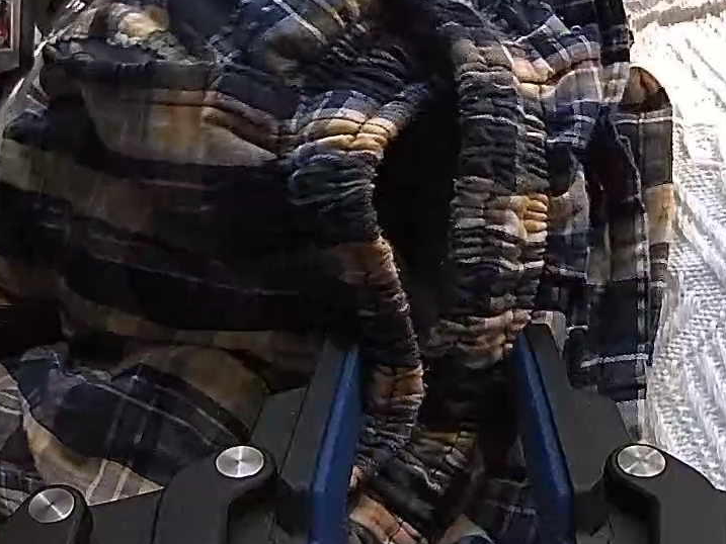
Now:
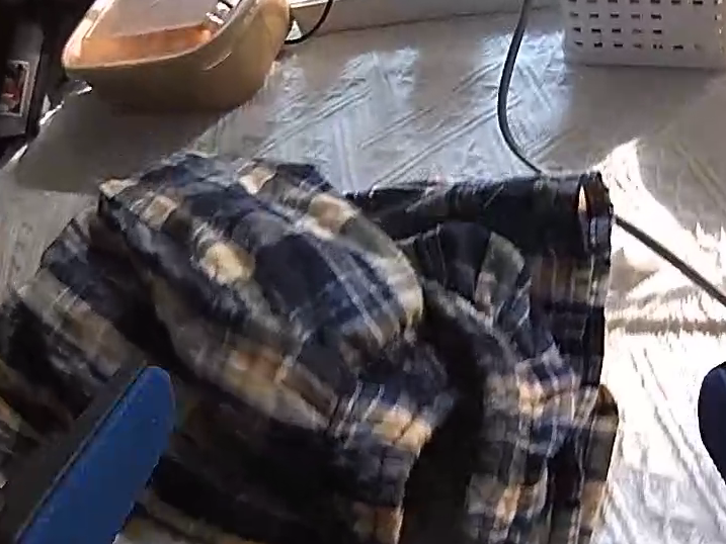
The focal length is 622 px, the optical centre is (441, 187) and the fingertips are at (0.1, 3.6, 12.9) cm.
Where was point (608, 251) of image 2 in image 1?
out of view
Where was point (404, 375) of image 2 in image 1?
[358, 75]
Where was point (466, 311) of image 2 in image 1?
out of view
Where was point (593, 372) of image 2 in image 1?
[618, 44]
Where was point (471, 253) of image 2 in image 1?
out of view
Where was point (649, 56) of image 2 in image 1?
out of view
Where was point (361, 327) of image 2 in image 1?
[290, 27]
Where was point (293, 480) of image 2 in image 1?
[255, 240]
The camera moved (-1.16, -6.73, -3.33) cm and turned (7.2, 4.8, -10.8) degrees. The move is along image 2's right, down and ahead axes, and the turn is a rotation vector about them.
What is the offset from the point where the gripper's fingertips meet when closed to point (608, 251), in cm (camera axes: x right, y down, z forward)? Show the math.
In image 1: out of view, so can't triangulate
Depth by eye ≈ 20.4 cm
Right of the camera ≈ 5.6 cm
Down from the camera ≈ 2.2 cm
From the fingertips = (right, down, depth) - fingertips = (5.6, 2.2, 20.4) - (0.1, 3.6, 12.9) = (5.5, -1.4, 7.5) cm
If I closed now, would that point be between the fingertips? no
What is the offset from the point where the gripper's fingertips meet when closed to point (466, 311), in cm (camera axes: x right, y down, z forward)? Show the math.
In image 1: out of view, so can't triangulate
Depth by eye ≈ 17.3 cm
Right of the camera = (x - centre x) × depth / focal length = (466 - 441) × 17.3 / 622 = 0.7 cm
Down from the camera = (y - centre y) × depth / focal length = (311 - 187) × 17.3 / 622 = 3.4 cm
From the fingertips = (right, down, depth) - fingertips = (0.7, 3.4, 17.3) - (0.1, 3.6, 12.9) = (0.6, -0.2, 4.4) cm
If I closed now, would that point be between the fingertips? no
